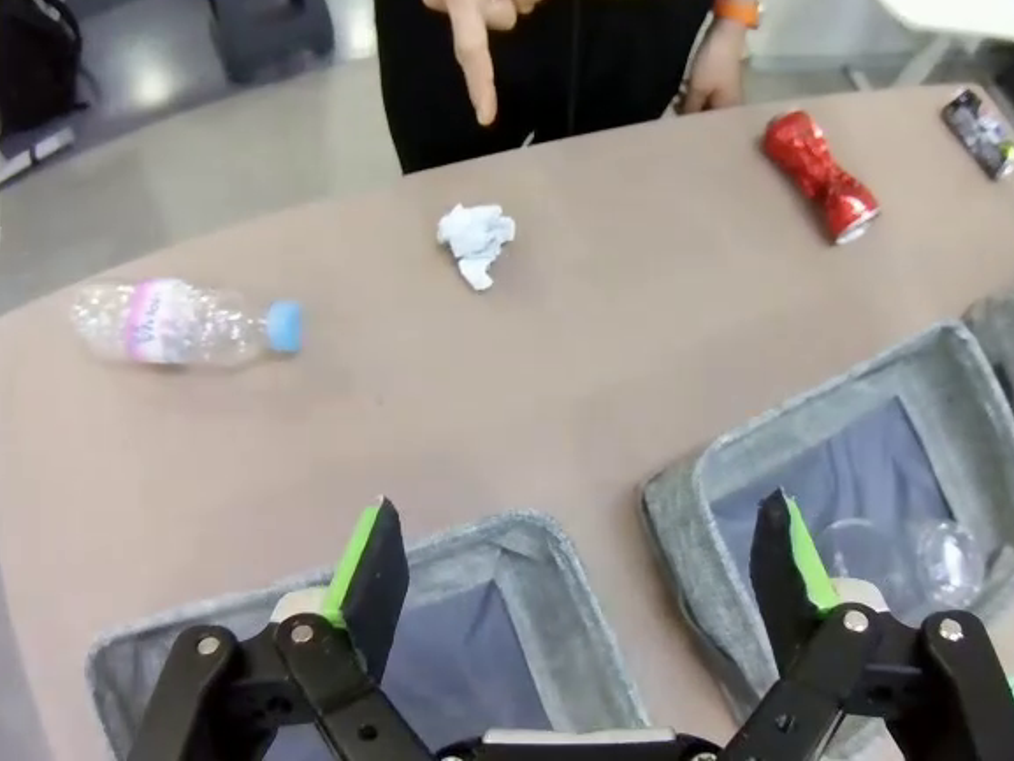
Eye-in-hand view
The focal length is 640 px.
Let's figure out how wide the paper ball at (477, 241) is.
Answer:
1.9 in
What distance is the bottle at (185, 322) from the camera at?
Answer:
14.4 in
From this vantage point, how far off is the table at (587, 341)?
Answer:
17.9 in
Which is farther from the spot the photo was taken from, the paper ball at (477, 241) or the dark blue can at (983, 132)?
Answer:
the dark blue can
